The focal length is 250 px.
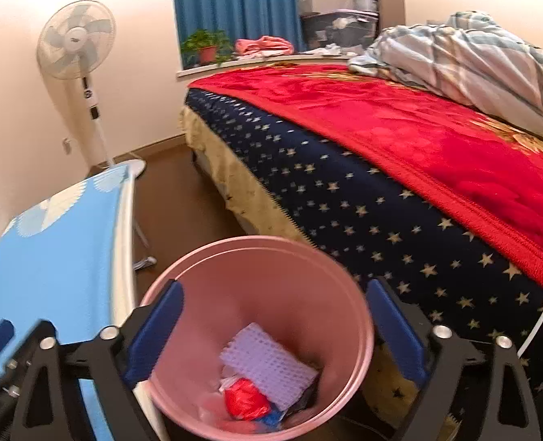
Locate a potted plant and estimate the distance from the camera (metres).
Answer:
(205, 47), 1.437 metres

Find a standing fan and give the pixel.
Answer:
(78,43)

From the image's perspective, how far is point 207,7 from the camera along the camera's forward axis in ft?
5.02

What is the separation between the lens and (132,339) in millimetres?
68

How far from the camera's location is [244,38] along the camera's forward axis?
1845 millimetres

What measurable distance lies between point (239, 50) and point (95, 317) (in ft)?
6.51

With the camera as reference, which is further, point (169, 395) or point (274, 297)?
point (274, 297)

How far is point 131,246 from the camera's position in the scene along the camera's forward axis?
1.111 feet

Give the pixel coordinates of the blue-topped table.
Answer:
(52, 266)

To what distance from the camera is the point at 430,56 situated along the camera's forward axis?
436 millimetres

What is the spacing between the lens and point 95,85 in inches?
41.87

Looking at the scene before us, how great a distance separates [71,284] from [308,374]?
1.246 ft

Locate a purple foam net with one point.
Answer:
(270,363)

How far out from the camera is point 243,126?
408 millimetres

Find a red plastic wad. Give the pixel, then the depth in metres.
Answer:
(244, 400), 0.317 metres

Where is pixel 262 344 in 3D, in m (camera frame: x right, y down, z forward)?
(-0.014, 0.201, 0.367)

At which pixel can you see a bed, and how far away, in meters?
(416, 176), 0.170 meters

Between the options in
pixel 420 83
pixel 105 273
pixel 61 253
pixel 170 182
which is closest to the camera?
pixel 105 273

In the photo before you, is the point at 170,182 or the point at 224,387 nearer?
the point at 224,387

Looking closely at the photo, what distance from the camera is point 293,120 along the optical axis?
0.31 m

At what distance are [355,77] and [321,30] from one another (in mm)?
1790

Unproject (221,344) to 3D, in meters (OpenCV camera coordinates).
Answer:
(-0.085, 0.212, 0.381)

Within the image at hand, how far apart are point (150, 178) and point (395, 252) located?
1356 mm
